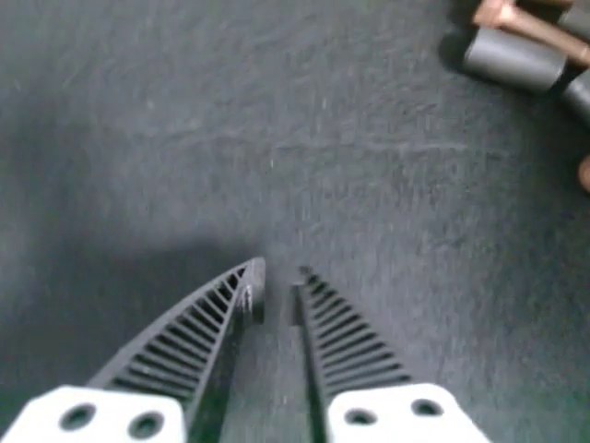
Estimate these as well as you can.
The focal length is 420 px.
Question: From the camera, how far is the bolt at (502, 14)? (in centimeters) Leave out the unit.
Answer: 16.8

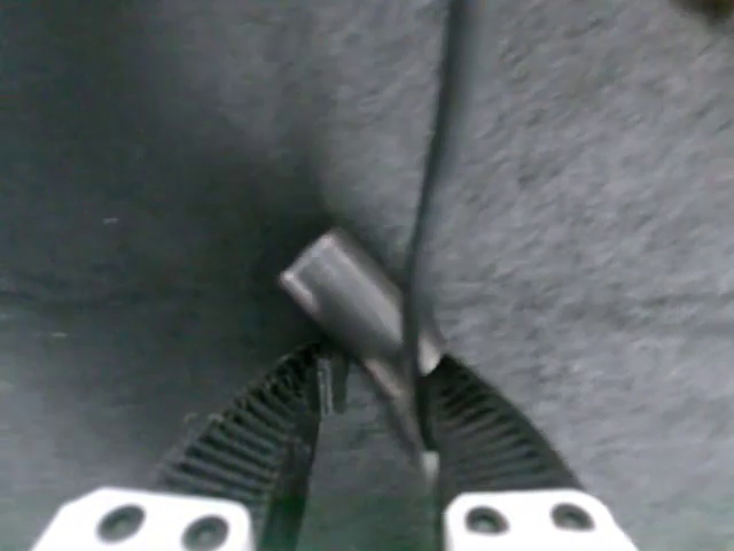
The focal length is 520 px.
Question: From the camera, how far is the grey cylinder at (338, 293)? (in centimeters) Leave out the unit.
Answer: 11.3

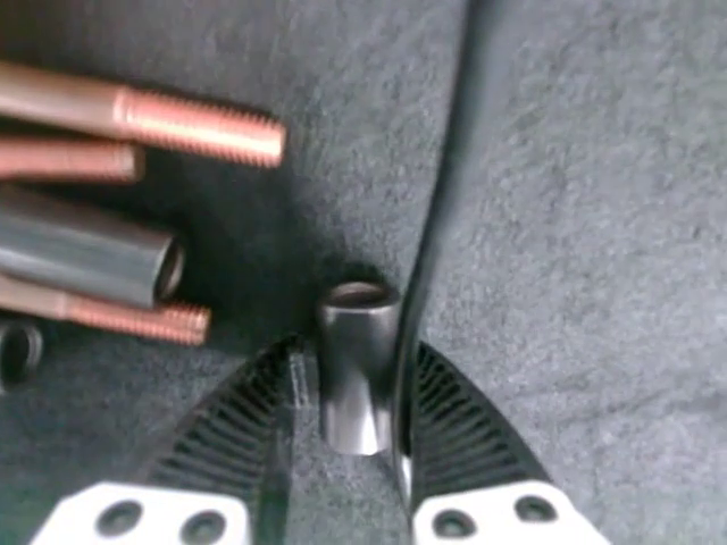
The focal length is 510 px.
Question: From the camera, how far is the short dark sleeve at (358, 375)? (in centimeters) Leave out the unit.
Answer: 10.7

